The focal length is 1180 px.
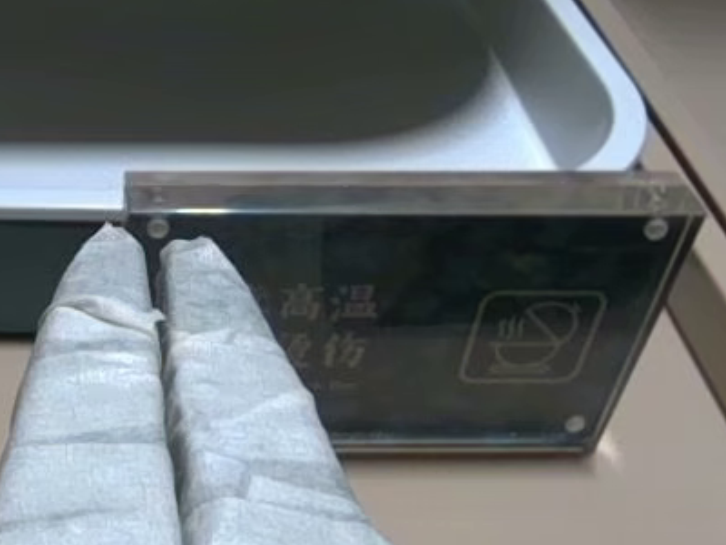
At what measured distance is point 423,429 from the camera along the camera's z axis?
37.3 centimetres

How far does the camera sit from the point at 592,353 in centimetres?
36.8

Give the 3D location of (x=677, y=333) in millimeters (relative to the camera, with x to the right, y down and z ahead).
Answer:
(103, 21, 443)

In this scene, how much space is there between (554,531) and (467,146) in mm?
200

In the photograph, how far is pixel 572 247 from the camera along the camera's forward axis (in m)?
0.342

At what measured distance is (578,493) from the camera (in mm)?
375

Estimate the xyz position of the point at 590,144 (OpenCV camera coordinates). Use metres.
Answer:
(0.080, -0.047, 0.479)

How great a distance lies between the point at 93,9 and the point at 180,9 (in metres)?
0.043

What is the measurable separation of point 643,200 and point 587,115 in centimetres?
15.0

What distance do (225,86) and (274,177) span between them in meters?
0.224

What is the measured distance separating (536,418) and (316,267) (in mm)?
95

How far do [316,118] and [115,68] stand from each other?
0.314ft

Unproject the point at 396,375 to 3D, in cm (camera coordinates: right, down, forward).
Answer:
(0.8, 3.0, 35.7)

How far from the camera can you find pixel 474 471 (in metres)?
0.375

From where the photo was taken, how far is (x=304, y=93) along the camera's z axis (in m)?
0.537

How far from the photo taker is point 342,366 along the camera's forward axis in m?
0.350

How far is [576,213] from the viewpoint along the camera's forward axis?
334 millimetres

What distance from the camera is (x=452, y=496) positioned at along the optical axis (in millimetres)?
365
